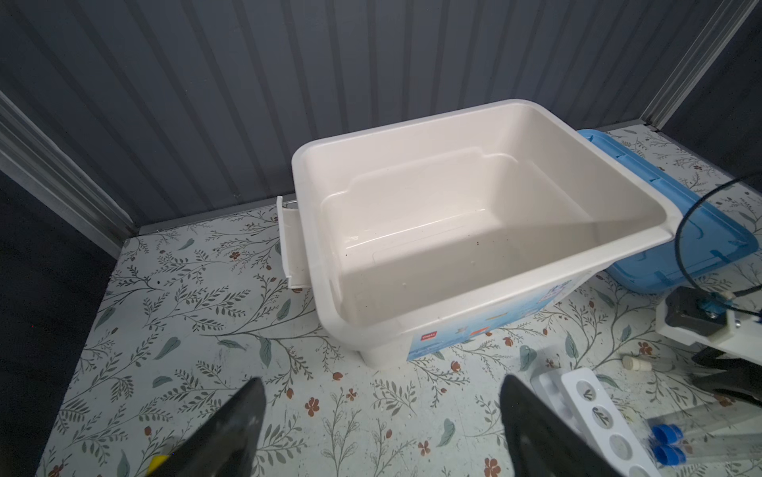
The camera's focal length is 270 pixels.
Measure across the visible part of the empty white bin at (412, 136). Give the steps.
True size ≈ 34.7 cm
Edges: (287, 278), (616, 159)
Size in the image = sqrt((616 - 287)^2 + (278 - 159)^2) = 350 px
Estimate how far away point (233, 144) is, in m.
0.45
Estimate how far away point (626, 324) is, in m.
0.35
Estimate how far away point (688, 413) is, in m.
0.29
